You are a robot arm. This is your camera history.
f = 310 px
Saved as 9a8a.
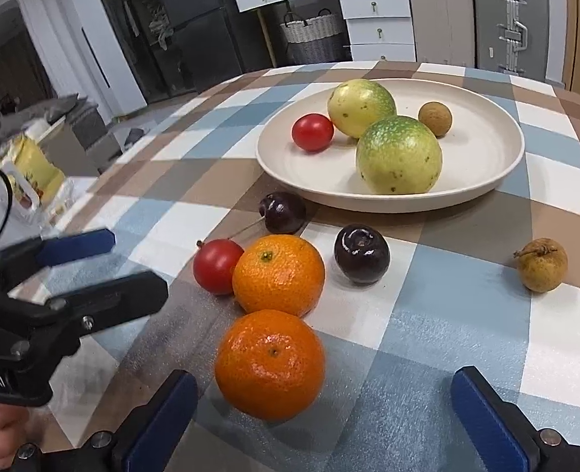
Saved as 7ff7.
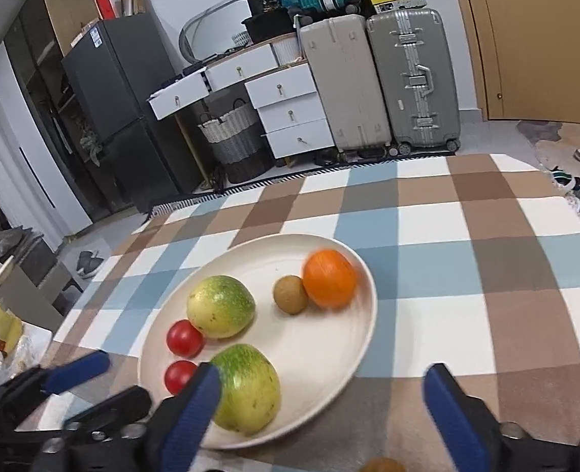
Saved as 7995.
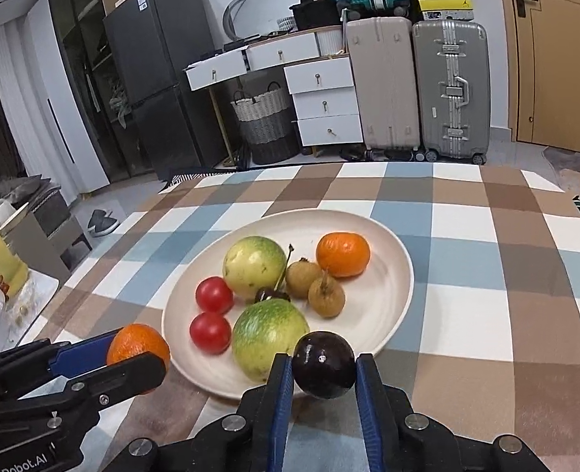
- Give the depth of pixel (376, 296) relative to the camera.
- 8.8 inches.
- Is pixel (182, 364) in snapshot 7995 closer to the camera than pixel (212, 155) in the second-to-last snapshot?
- Yes.
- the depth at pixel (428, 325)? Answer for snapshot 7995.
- 7.6 inches.
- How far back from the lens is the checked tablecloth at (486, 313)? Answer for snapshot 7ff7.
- 7.0 inches.
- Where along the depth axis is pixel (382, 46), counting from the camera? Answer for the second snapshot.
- 46.5 inches.
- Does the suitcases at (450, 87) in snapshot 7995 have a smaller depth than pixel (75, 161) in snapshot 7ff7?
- Yes.
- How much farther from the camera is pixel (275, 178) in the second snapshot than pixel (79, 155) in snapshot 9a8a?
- 26.8 inches.
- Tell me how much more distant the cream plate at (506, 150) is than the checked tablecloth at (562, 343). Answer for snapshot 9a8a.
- 3.2 inches.
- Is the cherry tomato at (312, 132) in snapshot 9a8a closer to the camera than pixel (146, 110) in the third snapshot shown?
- Yes.
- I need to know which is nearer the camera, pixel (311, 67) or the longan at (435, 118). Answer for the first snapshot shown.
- The longan at (435, 118).
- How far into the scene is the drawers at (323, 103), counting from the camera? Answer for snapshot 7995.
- 60.3 inches.
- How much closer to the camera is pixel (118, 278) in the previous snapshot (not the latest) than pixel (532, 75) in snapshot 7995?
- 32.7 inches.
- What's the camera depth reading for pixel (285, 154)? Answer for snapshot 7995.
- 72.8 inches.
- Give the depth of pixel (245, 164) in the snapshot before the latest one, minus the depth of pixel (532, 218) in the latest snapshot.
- 61.2 inches.
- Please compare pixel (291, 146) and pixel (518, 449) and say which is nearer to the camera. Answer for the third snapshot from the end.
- Pixel (518, 449).
